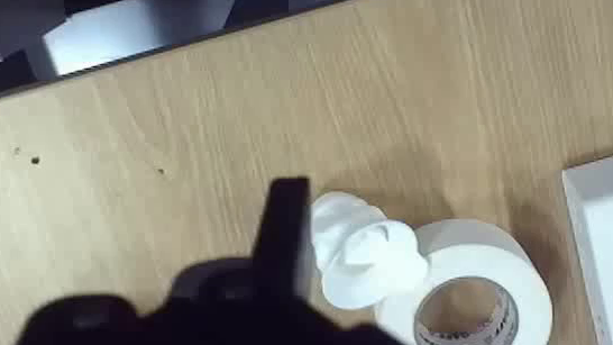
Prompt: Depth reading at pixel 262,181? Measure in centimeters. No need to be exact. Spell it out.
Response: sixty-five centimetres

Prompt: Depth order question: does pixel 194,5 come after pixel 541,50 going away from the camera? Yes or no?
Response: yes

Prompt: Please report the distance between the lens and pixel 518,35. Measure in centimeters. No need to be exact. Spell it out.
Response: sixty centimetres

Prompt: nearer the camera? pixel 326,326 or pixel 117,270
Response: pixel 326,326

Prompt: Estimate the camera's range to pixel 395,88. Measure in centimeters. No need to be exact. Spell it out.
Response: sixty-two centimetres

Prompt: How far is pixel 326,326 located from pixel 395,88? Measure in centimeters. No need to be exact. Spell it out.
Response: fifty-two centimetres

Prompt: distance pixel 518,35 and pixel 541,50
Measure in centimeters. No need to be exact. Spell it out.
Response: two centimetres

